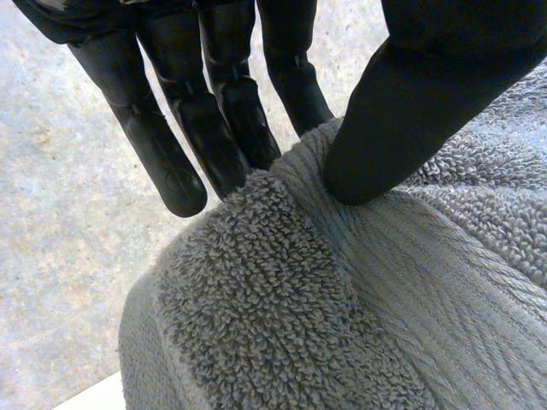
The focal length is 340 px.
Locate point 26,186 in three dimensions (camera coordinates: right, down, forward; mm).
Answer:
(-391, -34, 526)

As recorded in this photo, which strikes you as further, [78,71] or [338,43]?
[338,43]

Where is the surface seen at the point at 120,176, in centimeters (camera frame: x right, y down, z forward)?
(-26.5, -5.5, 57.8)

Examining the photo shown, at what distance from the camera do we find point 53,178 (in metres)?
0.539

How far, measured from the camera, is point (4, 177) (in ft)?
1.686

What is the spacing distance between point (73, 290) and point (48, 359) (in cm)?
11.5

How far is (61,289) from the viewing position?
1.797ft

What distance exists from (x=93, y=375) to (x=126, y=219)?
273 mm

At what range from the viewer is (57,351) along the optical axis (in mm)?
548

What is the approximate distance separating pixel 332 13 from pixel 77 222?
66.8 centimetres

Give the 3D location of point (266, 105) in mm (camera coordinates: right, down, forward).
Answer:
(-16, -207, 678)

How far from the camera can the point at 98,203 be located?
1.857 feet

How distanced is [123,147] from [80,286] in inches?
9.70

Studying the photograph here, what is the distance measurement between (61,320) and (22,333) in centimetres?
5.4

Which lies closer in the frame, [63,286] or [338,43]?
[63,286]

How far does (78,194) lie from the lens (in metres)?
0.554

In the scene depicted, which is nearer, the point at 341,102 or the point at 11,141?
the point at 11,141

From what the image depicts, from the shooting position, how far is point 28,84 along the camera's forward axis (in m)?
0.522

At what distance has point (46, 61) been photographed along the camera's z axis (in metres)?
0.530

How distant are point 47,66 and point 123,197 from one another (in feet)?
0.779

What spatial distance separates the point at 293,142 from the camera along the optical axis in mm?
707
